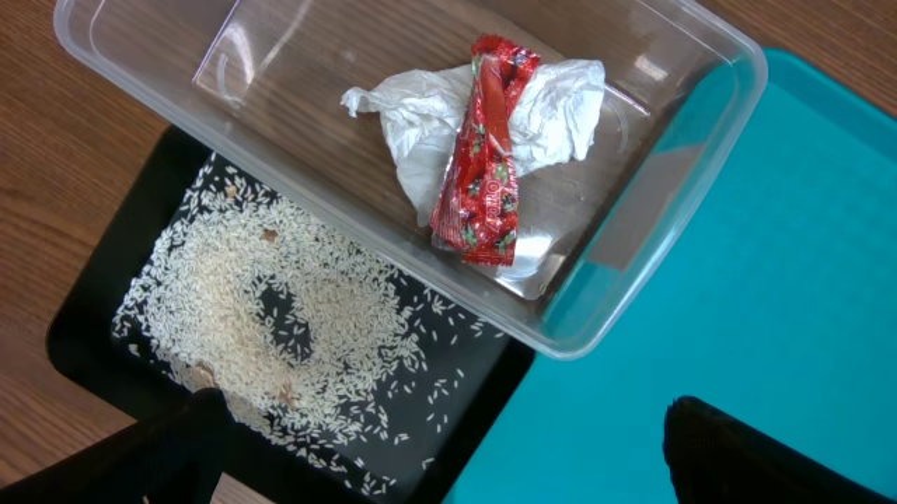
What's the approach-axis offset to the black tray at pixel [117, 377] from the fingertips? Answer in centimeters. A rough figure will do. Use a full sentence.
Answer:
Only counting the approach direction, the black tray at pixel [117, 377] is forward of the fingertip plane by 17cm.
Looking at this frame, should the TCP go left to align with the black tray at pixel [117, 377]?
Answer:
yes
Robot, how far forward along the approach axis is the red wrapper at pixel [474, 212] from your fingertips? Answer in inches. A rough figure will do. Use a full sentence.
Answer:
In the gripper's forward direction, the gap from the tips to the red wrapper at pixel [474, 212] measures 7in.
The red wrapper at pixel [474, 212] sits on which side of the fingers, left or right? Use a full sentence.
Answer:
Relative to the end effector, the red wrapper at pixel [474, 212] falls on the right.
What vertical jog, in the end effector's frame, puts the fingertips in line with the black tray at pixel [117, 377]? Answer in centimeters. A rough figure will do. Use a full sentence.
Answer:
The up/down move of the end effector in its own frame that lines it up with the black tray at pixel [117, 377] is 14cm down.
